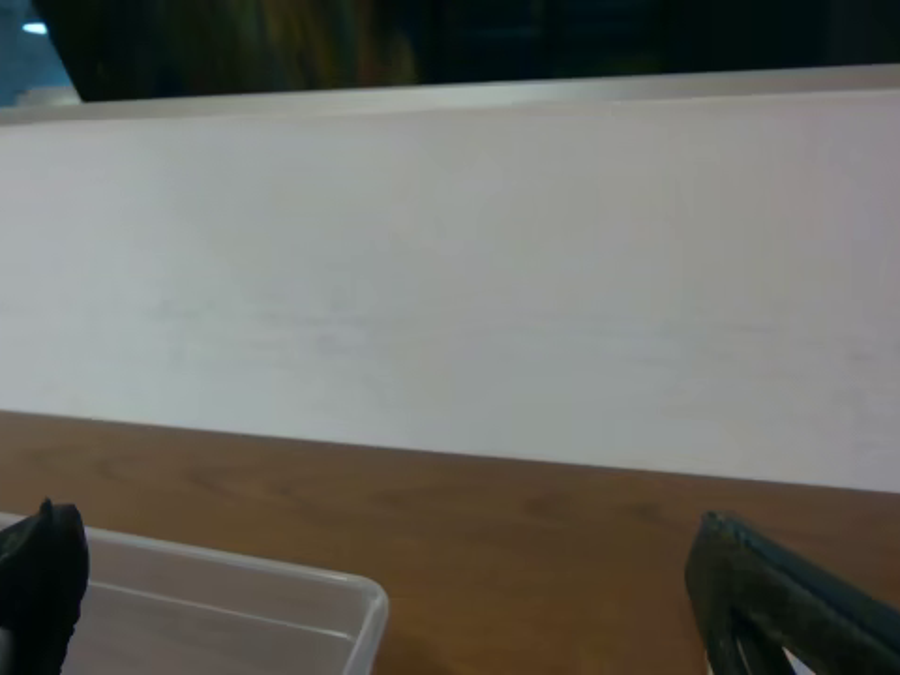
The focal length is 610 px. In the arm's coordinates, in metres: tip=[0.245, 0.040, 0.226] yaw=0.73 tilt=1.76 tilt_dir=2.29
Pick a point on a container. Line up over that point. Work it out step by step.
Container: pixel (194, 610)
Where the gripper would land: below the image
Error right in the image ≈ -0.117 m
Error up in the image ≈ 0.203 m
Image right, in the arm's axes = (cos(yaw), sin(yaw)) = (cos(0.73), sin(0.73)) = (0.745, 0.667)
Image up, in the arm's axes = (-sin(yaw), cos(yaw)) = (-0.667, 0.745)
Move = error right × image right + error up × image up = -0.117 × (0.745, 0.667) + 0.203 × (-0.667, 0.745) = (-0.223, 0.073) m
Goal = tip + move = (0.245, 0.040) + (-0.223, 0.073) = (0.022, 0.113) m
Distance to move = √((-0.223)² + 0.073²) = 0.235 m
Lined up before moving (within 0.02 m)? 0.235 ≥ 0.02, so no
